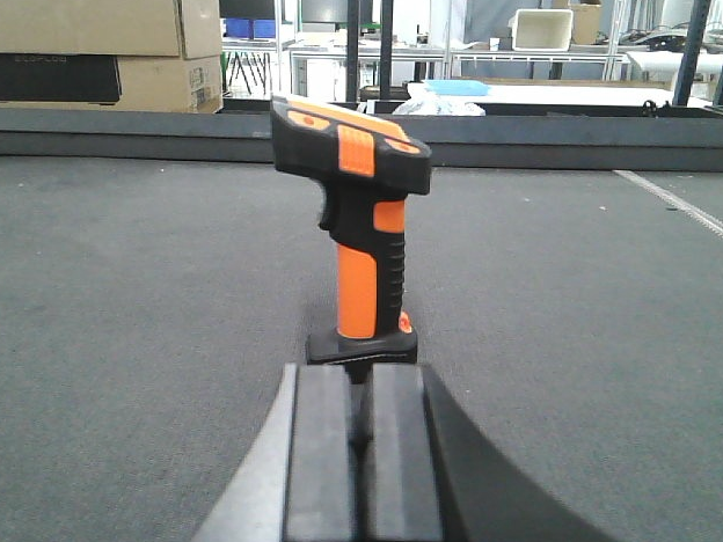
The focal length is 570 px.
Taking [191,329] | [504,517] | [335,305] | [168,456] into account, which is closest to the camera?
[504,517]

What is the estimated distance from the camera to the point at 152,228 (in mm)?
666

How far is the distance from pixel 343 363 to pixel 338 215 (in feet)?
0.326

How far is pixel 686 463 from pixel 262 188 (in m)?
0.633

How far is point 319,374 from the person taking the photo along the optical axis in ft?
0.370

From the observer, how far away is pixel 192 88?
3.265 ft

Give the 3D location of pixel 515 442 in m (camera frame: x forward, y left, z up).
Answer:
(0.341, -0.090, -0.101)

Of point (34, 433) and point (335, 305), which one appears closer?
point (34, 433)

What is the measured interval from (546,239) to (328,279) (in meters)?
0.268

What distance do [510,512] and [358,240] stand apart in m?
0.290

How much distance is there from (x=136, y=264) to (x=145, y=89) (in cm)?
50.9

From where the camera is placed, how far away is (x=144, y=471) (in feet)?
1.042

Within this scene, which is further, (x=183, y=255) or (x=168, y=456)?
(x=183, y=255)

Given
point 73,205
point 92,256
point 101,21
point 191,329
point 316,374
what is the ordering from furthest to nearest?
point 101,21 → point 73,205 → point 92,256 → point 191,329 → point 316,374

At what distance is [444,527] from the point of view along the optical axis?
0.253ft

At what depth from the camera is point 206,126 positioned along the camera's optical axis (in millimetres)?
944

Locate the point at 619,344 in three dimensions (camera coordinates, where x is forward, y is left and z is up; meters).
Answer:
(0.444, -0.197, -0.056)

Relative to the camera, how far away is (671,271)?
0.574 meters

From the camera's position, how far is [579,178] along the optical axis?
35.05 inches

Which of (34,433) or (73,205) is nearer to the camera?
(34,433)

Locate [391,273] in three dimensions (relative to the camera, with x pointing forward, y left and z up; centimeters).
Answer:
(37.4, -2.0, -0.2)

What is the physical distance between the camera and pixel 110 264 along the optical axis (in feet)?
1.877

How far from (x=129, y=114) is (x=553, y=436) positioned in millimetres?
851
